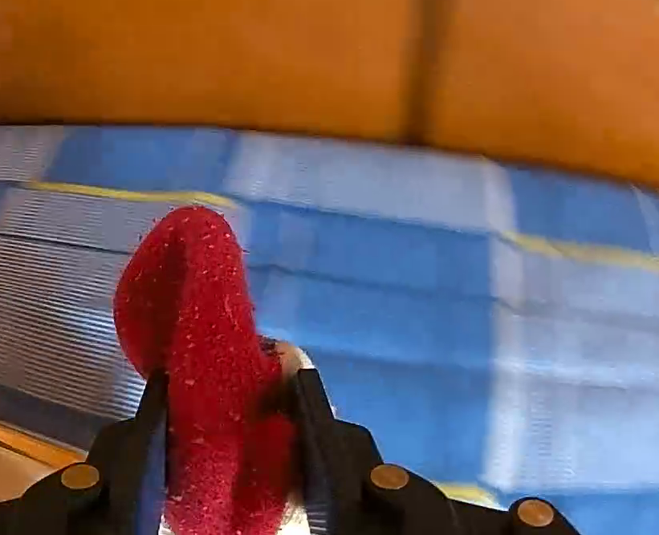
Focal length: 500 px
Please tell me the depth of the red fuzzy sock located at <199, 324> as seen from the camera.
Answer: Around 11 centimetres
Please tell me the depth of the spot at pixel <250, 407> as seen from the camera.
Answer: Around 11 centimetres
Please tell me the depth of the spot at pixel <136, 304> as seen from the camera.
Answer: Around 12 centimetres
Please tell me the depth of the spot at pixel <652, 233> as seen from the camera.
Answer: Around 32 centimetres
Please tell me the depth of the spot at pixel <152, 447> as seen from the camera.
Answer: Around 9 centimetres
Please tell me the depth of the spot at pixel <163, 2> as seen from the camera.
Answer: Around 28 centimetres
